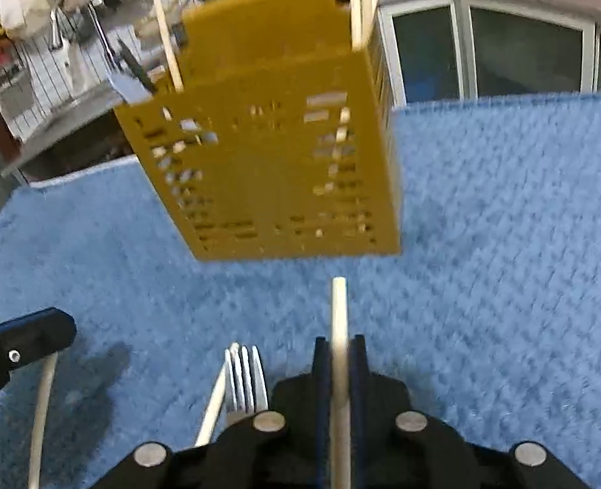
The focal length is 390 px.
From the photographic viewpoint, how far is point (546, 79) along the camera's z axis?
35.16 inches

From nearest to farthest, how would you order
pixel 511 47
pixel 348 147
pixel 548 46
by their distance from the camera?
pixel 348 147
pixel 548 46
pixel 511 47

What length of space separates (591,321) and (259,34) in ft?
0.870

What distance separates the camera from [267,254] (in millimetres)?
262

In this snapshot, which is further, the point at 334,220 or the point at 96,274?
the point at 96,274

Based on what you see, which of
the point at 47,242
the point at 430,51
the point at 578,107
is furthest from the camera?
the point at 430,51

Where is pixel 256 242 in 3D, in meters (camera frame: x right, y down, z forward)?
(-0.029, -0.001, 0.256)

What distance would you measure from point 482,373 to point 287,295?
0.123 metres

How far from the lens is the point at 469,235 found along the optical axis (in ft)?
0.749

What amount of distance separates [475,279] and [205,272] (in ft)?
0.598

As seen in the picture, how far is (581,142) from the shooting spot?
0.858 feet

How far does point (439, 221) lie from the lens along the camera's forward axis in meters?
0.245

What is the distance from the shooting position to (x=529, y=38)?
0.858 m

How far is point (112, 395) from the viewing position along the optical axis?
0.705ft

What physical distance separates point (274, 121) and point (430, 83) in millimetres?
1247

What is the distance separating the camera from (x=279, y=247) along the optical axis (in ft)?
0.836

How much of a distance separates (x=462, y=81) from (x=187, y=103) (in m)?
1.342

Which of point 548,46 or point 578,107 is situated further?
point 548,46

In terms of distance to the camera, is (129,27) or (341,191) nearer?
(341,191)

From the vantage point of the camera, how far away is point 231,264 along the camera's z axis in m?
0.272

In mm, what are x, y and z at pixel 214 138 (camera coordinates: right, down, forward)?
(-50, -60, 211)

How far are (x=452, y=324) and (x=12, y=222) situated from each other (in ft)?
2.055

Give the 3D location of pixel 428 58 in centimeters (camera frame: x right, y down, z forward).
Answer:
(42.5, -64.0, 116.1)
